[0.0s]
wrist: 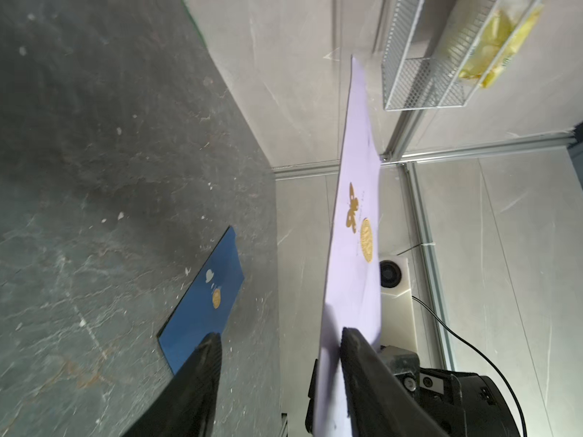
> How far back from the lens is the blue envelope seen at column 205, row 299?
~32.5 cm
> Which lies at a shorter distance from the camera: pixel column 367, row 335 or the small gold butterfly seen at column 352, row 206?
The small gold butterfly seen at column 352, row 206
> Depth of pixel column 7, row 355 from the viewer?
~12.6 cm
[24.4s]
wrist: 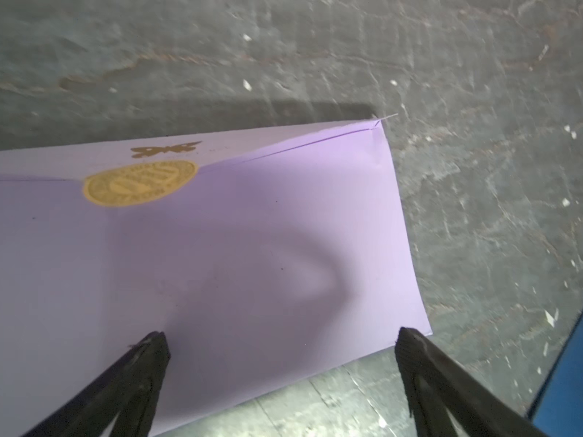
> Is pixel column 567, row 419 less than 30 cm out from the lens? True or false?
True
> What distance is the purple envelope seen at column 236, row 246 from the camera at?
~10.6 cm
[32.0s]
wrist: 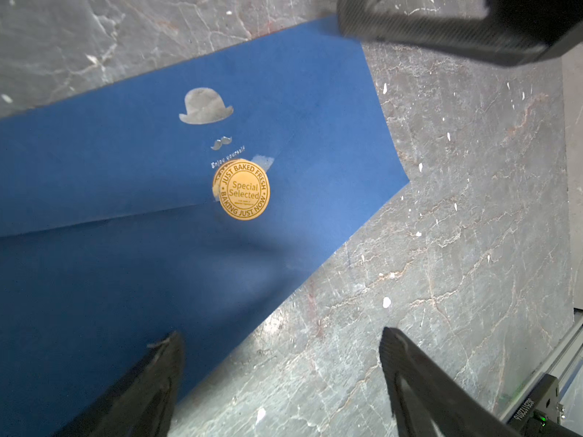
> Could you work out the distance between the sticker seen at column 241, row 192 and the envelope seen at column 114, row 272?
~5.6 cm
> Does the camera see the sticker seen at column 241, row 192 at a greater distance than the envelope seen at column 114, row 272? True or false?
True
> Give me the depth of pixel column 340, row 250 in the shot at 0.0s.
~10.5 cm
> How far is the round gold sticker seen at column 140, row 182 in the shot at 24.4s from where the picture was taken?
~9.8 cm
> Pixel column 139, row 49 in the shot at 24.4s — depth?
~10.3 cm
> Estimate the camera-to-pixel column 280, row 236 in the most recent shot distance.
~12.2 cm
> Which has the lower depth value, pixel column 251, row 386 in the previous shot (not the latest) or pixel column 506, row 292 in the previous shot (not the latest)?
Pixel column 251, row 386 in the previous shot (not the latest)
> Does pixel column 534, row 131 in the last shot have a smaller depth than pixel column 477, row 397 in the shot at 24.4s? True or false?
False
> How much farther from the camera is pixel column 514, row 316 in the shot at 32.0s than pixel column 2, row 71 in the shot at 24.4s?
19.7 cm
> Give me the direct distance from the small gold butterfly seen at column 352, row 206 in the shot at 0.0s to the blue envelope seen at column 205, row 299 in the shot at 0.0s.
~27.2 cm
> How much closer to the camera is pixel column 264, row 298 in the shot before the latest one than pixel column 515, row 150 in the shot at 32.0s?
18.3 cm
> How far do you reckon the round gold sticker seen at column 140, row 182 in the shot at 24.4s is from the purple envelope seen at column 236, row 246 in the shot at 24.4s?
~4.6 cm
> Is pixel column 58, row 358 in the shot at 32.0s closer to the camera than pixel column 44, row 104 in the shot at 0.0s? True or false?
True
